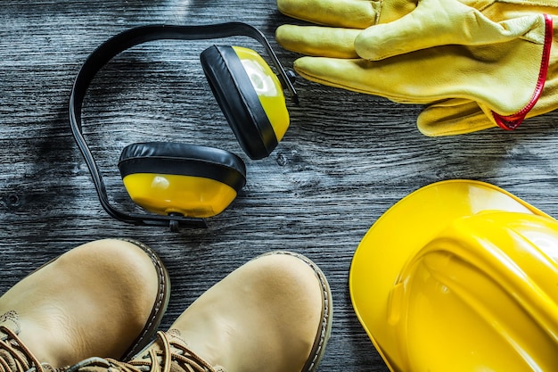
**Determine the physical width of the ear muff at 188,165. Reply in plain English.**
The ear muff at 188,165 is approximately 7.2 inches in width.

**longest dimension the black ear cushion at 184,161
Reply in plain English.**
Judging from the image, the black ear cushion at 184,161 is about 3.9 inches long.

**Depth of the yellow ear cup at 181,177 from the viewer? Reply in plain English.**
The estimated depth of the yellow ear cup at 181,177 from the camera is 22.5 inches.

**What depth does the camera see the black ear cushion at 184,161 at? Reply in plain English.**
Looking through the camera, the black ear cushion at 184,161 is about 22.5 inches away.

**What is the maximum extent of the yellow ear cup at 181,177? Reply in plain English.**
The longest side of the yellow ear cup at 181,177 is approximately 3.8 inches.

